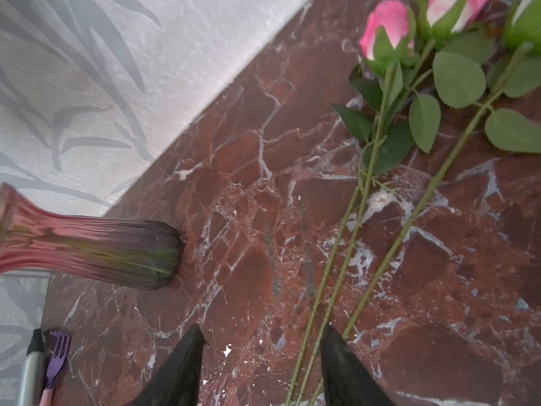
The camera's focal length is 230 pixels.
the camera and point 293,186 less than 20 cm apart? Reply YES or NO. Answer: NO
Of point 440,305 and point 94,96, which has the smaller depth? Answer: point 440,305
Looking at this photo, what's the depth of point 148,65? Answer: about 40.5 cm
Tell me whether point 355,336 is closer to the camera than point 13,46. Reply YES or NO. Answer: YES
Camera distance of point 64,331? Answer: about 53.8 cm
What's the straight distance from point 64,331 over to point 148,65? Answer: about 62.1 cm
